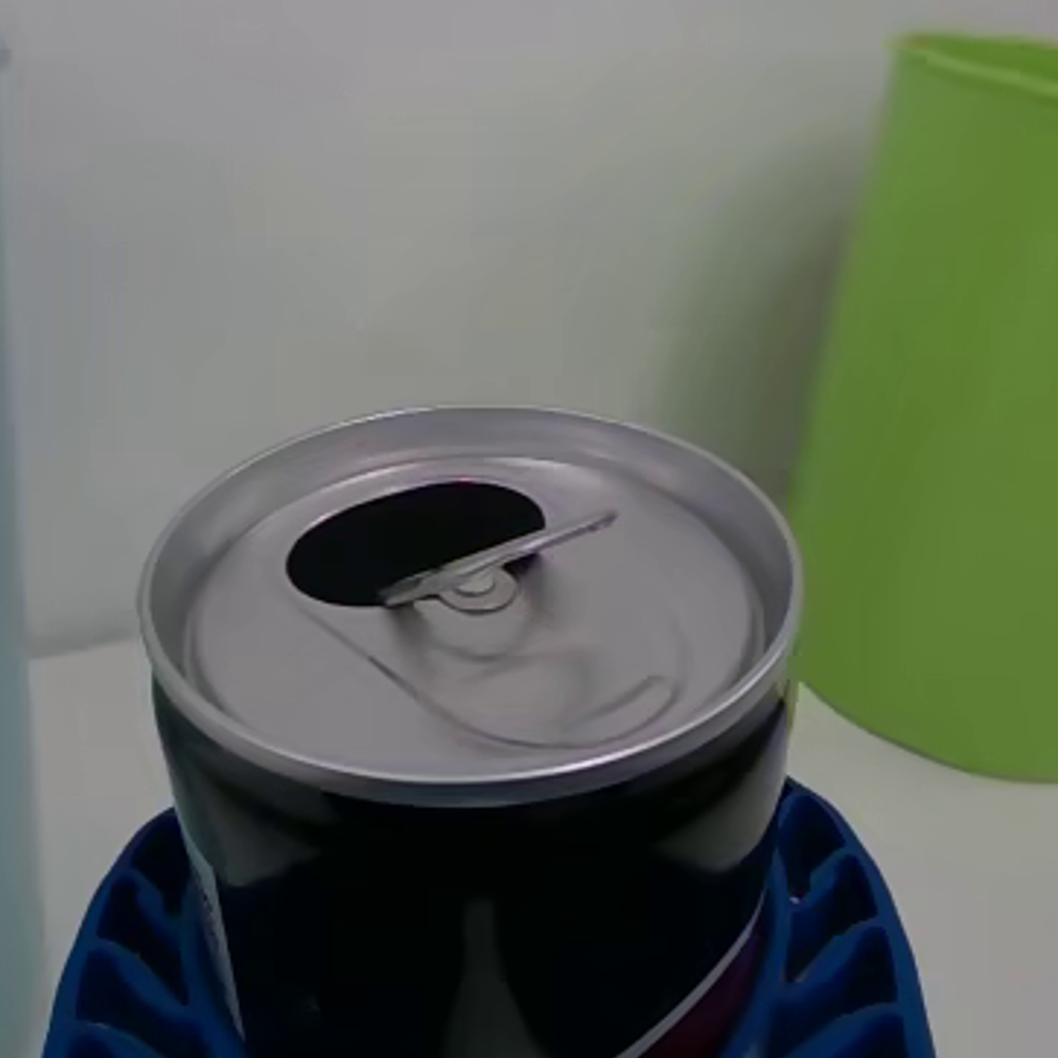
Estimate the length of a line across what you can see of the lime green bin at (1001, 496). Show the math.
Real size: about 25.6 cm
Edge pixels: (999, 39), (999, 773)
Size in pixels = 773 - 39 = 734 px
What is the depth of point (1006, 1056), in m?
0.29
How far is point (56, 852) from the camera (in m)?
0.32
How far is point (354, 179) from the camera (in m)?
0.37
